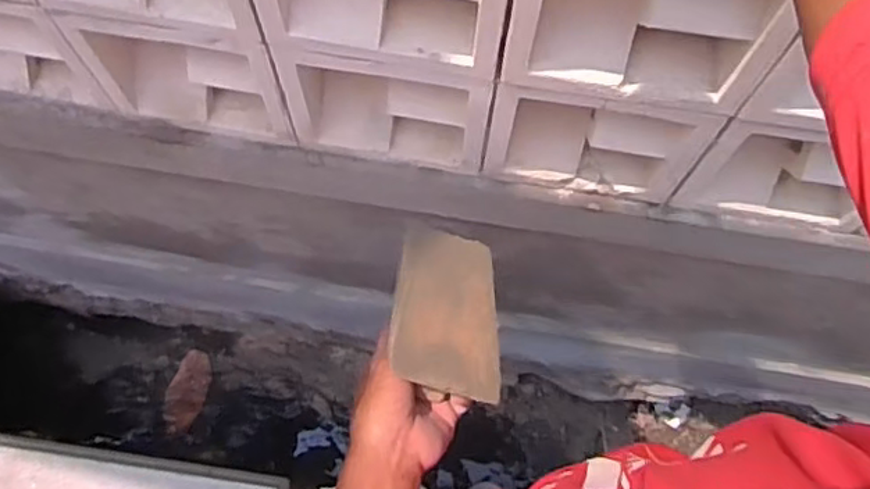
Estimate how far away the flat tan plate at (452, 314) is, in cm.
60.7
